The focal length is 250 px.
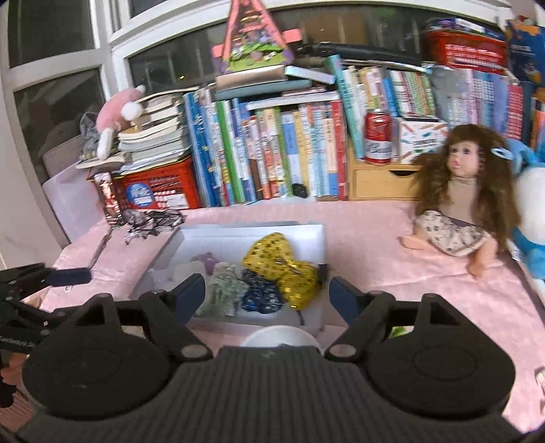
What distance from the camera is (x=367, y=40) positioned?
577mm

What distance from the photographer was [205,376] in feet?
0.154

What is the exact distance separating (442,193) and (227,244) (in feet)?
1.346

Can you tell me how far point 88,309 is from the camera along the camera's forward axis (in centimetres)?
6.7

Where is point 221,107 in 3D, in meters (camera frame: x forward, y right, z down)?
(0.521, -0.106, -0.242)

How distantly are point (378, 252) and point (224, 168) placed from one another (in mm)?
391

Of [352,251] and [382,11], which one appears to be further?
[382,11]

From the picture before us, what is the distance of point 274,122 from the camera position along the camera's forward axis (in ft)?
1.758

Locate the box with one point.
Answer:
[317, 239]

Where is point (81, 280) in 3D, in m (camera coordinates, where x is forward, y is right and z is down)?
(0.212, -0.201, 0.068)

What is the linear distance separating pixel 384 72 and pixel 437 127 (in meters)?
0.166

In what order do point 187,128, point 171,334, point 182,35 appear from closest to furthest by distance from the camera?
1. point 171,334
2. point 187,128
3. point 182,35

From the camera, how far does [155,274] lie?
0.408 metres

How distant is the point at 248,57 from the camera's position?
1.686 ft

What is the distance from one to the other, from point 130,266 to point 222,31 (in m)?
0.716

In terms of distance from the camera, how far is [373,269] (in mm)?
374

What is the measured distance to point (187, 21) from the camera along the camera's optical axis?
1.844ft

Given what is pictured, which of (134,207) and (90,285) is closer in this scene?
(90,285)
